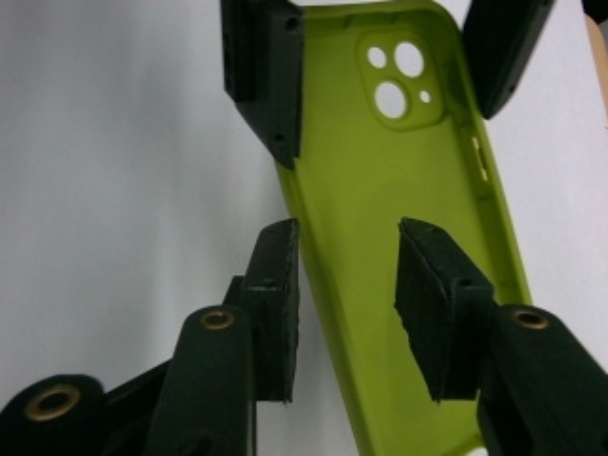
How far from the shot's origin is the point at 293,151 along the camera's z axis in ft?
0.356

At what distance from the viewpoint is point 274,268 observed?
77mm

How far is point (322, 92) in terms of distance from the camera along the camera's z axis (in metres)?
0.129

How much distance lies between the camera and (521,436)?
0.206 feet

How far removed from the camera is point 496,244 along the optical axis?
14.6 cm

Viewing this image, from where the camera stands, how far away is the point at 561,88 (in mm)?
387

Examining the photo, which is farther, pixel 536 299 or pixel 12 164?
pixel 536 299

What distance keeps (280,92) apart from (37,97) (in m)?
0.121

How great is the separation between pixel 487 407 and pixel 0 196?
6.53 inches

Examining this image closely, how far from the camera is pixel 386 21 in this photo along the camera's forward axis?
0.137m

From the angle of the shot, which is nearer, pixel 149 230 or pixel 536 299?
pixel 149 230

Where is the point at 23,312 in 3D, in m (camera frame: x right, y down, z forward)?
(-0.096, 0.029, 0.144)

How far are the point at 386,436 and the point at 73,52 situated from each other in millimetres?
191

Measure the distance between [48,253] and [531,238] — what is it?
30.0 centimetres

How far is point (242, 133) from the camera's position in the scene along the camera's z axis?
203 millimetres

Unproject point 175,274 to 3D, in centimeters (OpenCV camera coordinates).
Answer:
(-5.3, 1.9, 17.1)
